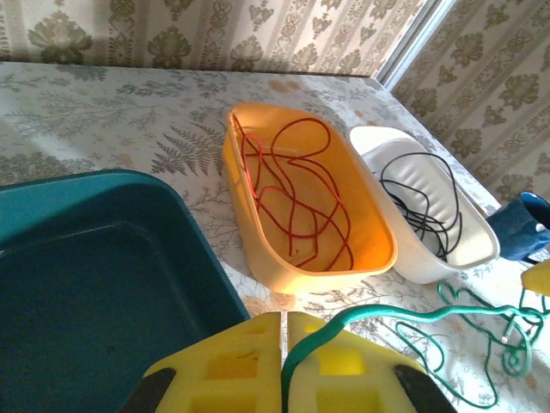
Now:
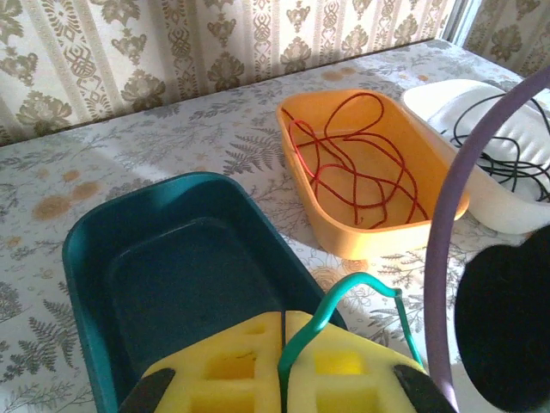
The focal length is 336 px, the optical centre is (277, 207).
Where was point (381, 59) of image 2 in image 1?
[324, 83]
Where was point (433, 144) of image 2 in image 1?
[370, 189]
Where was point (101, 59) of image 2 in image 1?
out of view
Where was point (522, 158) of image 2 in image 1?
[429, 213]
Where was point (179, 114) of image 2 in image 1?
[104, 81]
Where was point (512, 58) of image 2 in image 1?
[427, 116]
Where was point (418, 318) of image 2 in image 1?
hidden
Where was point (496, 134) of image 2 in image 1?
[412, 186]
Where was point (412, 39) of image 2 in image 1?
[352, 71]
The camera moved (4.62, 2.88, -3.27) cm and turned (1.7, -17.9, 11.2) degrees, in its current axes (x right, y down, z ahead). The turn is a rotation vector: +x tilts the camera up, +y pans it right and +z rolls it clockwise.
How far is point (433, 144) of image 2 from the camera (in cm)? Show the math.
Match in image 1: (370, 189)
Lens distortion: small
Corrected for the turn = (370, 189) rotated by (-1.7, 17.9, -11.2) degrees = (492, 165)
Shift in x = 492 - 433 = 59 px
Pixels from centre = 492 - 277 = 215 px
Depth = (focal length · move right - pixels from centre · move ahead) / shift = (336 · 4.62 - 215 · (-3.27)) / 59 = (1552.32 - (-703.05)) / 59 = 2255.37 / 59 = 38.2 cm
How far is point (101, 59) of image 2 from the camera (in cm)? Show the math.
Match in image 1: out of view, so can't triangulate
Depth by eye ≈ 46.8 cm
